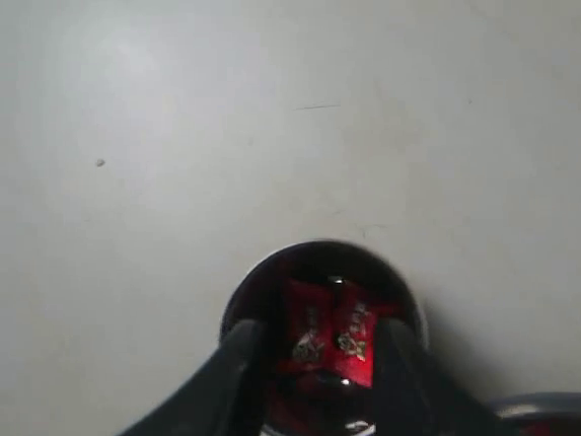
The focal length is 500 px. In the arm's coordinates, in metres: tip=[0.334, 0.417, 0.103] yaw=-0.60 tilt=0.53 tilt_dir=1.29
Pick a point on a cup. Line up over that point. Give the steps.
Cup: pixel (400, 290)
Where the gripper would land: (354, 330)
Gap right in the picture ≈ 0.018 m
Gap up in the picture ≈ 0.016 m
Picture right, in the arm's axes = (cos(yaw), sin(yaw)) = (cos(-0.60), sin(-0.60)) = (0.825, -0.565)
Picture up, in the arm's axes = (-sin(yaw), cos(yaw)) = (0.565, 0.825)
Move = gap right · picture right + gap up · picture up = 0.018 · (0.825, -0.565) + 0.016 · (0.565, 0.825) = (0.024, 0.003) m
New position = tip + move = (0.334, 0.417) + (0.024, 0.003) = (0.358, 0.420) m
Distance to move = √(0.024² + 0.003²) = 0.024 m
Lined up already (within 0.02 m)? 0.024 ≥ 0.02, so no
